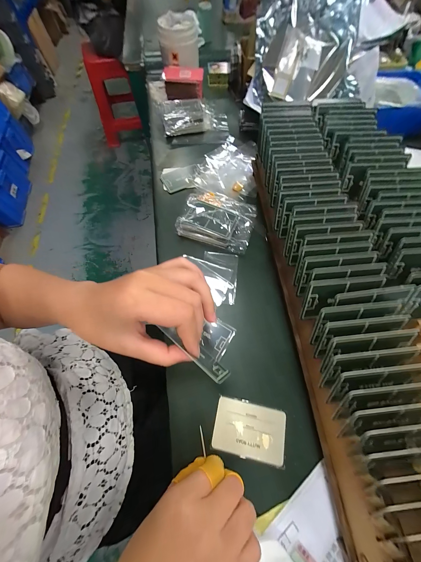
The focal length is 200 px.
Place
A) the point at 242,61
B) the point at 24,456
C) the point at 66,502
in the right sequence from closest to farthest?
the point at 24,456, the point at 66,502, the point at 242,61

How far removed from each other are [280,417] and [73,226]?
1.580 metres

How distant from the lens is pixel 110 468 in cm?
29.0

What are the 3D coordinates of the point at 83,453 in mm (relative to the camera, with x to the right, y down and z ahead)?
(-172, 232, 270)

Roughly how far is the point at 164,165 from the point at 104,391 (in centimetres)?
44.1

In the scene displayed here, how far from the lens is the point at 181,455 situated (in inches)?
9.02

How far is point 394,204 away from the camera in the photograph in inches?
9.68

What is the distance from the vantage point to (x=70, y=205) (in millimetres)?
1379

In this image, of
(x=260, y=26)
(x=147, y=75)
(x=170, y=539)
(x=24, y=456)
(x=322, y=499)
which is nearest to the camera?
(x=170, y=539)

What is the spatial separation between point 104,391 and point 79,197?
4.871 ft

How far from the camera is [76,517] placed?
25.3cm

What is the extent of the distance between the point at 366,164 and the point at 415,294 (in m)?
0.184

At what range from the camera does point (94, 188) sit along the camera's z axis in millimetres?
1382

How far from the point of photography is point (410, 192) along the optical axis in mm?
256

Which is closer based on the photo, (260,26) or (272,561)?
(272,561)

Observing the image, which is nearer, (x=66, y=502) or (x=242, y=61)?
(x=66, y=502)

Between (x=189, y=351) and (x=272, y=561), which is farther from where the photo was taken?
(x=272, y=561)

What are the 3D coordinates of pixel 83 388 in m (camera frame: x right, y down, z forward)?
(-0.195, 0.165, 0.308)

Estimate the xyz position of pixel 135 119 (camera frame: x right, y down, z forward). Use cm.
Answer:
(-55.8, -120.6, 149.3)

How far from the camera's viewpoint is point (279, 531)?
20.8 centimetres

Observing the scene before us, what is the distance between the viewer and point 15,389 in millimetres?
181

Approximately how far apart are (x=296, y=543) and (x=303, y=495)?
39mm

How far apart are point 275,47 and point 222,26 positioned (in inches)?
16.13
